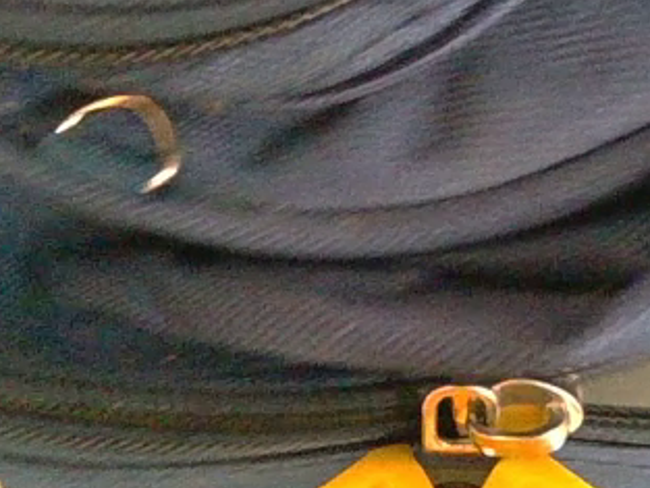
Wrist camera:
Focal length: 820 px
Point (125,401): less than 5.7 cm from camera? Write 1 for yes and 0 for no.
0

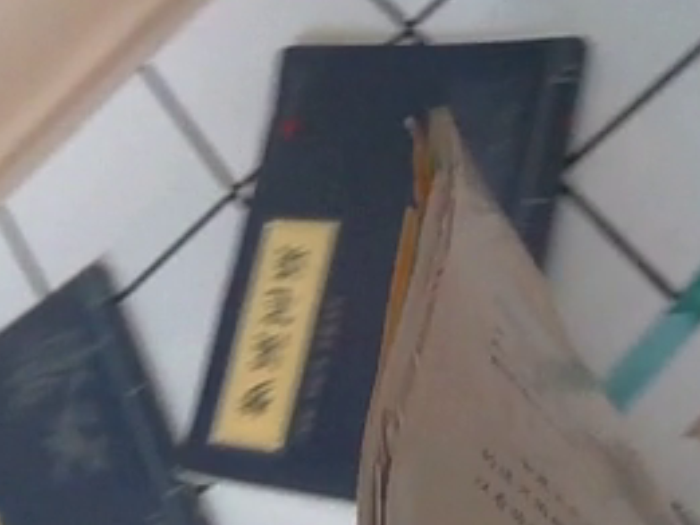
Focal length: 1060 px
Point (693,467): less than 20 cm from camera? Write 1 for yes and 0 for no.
0

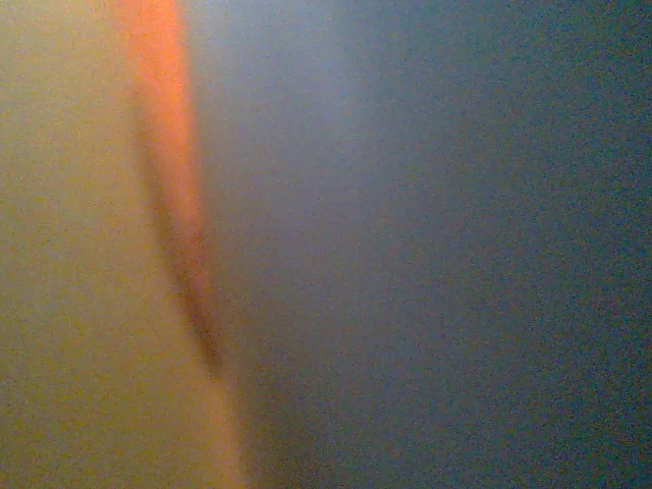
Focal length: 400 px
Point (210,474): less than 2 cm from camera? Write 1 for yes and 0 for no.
0

